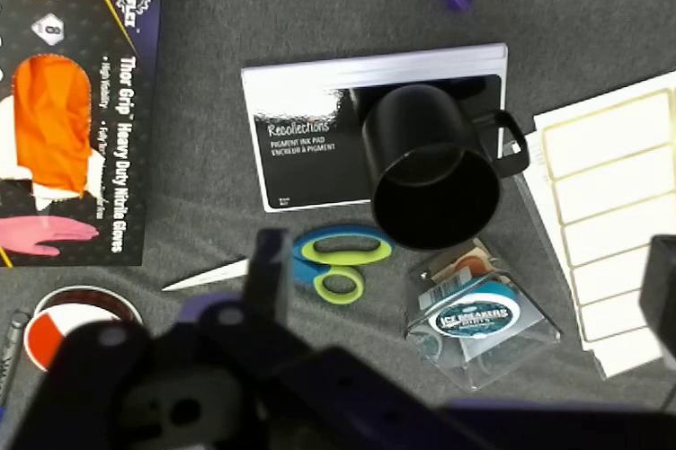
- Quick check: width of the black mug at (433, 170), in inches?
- 4.0 inches
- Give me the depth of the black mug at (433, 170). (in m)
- 0.487 metres
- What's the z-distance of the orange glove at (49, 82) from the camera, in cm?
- 40.7 centimetres
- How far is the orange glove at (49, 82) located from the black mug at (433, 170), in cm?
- 26.5 centimetres
